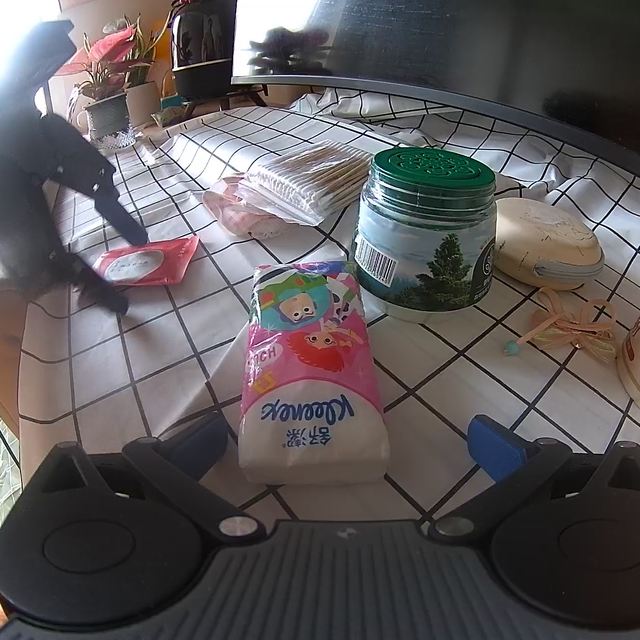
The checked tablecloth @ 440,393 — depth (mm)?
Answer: 164 millimeters
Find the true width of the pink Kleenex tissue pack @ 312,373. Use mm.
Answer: 52 millimeters
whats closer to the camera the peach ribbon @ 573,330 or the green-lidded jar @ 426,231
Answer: the green-lidded jar
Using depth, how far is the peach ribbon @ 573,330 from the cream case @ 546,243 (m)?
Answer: 0.058 meters
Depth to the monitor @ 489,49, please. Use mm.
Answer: 252 millimeters
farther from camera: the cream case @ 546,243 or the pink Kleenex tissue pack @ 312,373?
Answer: the cream case
